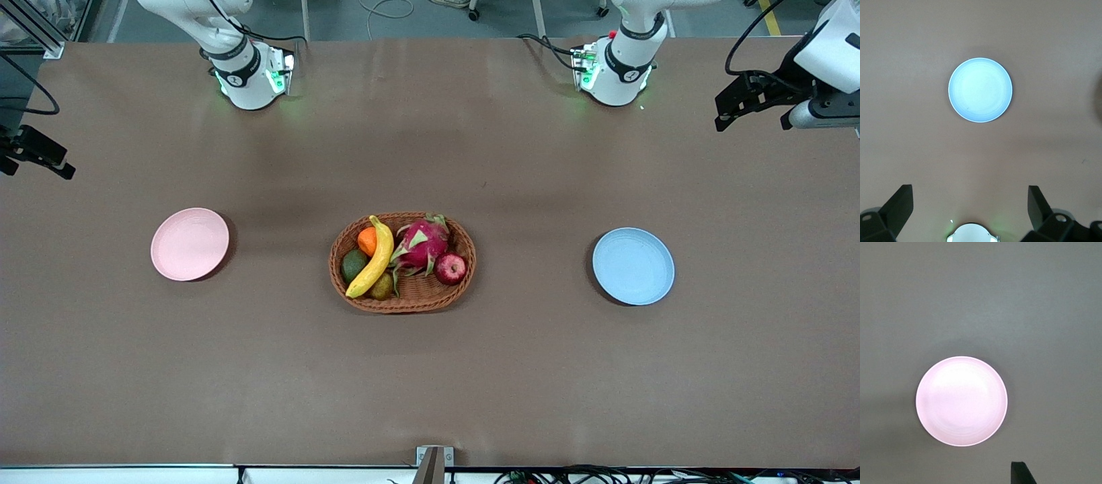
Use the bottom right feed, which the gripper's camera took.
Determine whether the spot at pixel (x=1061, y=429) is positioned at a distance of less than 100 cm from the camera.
Yes
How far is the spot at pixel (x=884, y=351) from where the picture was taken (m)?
Approx. 0.584 m
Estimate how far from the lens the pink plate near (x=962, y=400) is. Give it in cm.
Approx. 59.7 cm
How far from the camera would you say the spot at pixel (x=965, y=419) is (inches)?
Approx. 23.6 in
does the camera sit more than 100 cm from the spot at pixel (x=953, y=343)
No
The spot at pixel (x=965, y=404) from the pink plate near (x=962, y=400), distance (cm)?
Approx. 1.1 cm
